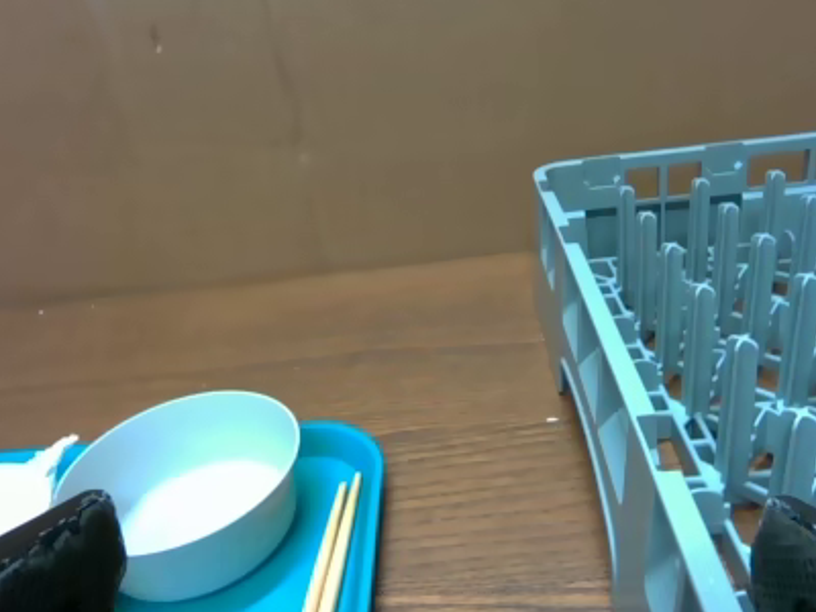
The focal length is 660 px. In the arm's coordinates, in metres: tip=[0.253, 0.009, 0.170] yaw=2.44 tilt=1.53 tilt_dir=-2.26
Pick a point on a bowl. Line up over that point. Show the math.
Bowl: pixel (192, 464)
Spot straight below the gripper: below the image
Offset right in the image ≈ -0.163 m
Offset up in the image ≈ 0.219 m
Image right, in the arm's axes = (cos(yaw), sin(yaw)) = (cos(2.44), sin(2.44)) = (-0.764, 0.645)
Image up, in the arm's axes = (-sin(yaw), cos(yaw)) = (-0.645, -0.764)
Move = offset right · image right + offset up · image up = -0.163 · (-0.764, 0.645) + 0.219 · (-0.645, -0.764) = (-0.017, -0.272) m
New position = tip + move = (0.253, 0.009) + (-0.017, -0.272) = (0.236, -0.263) m
Distance to move = √((-0.017)² + (-0.272)²) = 0.273 m
Already lined up (within 0.02 m)? 0.273 ≥ 0.02, so no
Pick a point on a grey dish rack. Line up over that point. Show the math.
Grey dish rack: pixel (814, 307)
Spot straight below the gripper: below the image
Offset right in the image ≈ 0.175 m
Offset up in the image ≈ 0.221 m
Image right, in the arm's axes = (cos(yaw), sin(yaw)) = (cos(2.44), sin(2.44)) = (-0.764, 0.645)
Image up, in the arm's axes = (-sin(yaw), cos(yaw)) = (-0.645, -0.764)
Move = offset right · image right + offset up · image up = 0.175 · (-0.764, 0.645) + 0.221 · (-0.645, -0.764) = (-0.276, -0.056) m
New position = tip + move = (0.253, 0.009) + (-0.276, -0.056) = (-0.023, -0.047) m
Distance to move = √((-0.276)² + (-0.056)²) = 0.282 m
Already lined up (within 0.02 m)? 0.282 ≥ 0.02, so no
